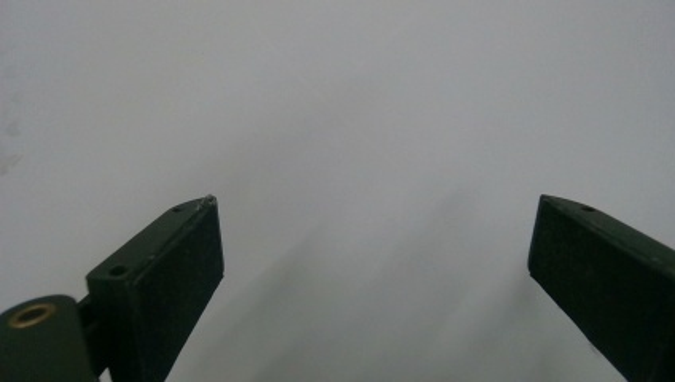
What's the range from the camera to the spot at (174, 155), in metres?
0.156
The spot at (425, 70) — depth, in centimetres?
16.5
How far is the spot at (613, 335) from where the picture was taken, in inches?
2.8
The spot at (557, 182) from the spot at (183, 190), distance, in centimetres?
15.1
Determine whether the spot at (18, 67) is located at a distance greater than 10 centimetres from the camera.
Yes
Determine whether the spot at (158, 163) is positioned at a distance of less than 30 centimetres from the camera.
Yes
